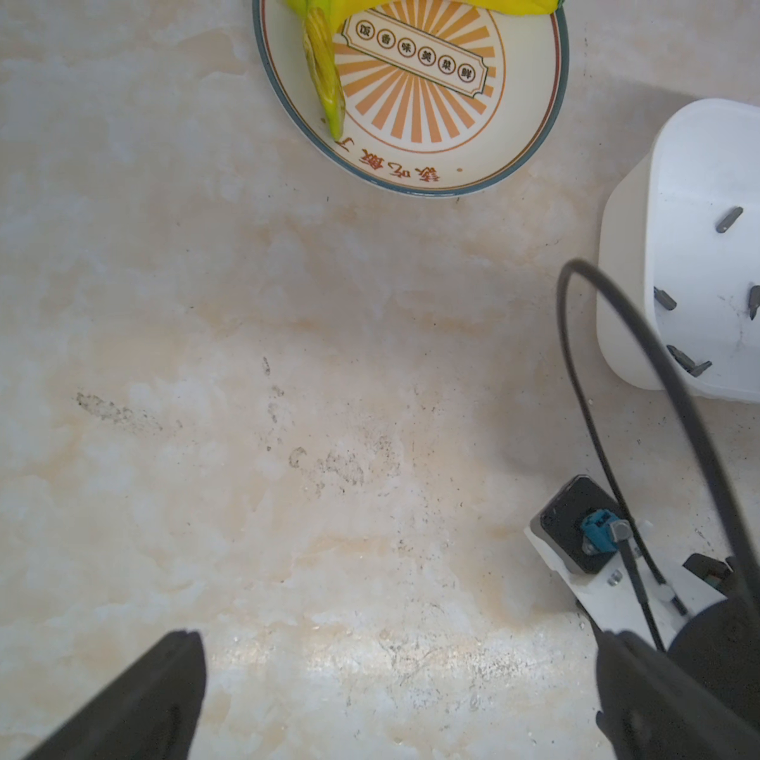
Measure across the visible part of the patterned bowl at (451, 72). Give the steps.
Real span ~ 19.0 cm
Opposite edges: (279, 98), (562, 98)
Apparent span = 562 - 279 = 283 px
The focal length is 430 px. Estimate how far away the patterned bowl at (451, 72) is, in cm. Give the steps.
Depth = focal length * real span / apparent span = 430 * 19.0 / 283 = 28.9 cm
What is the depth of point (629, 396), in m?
0.299
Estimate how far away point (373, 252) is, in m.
0.273
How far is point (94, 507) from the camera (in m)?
0.241
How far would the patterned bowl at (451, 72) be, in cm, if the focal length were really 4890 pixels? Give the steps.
Depth = focal length * real span / apparent span = 4890 * 19.0 / 283 = 328.3 cm
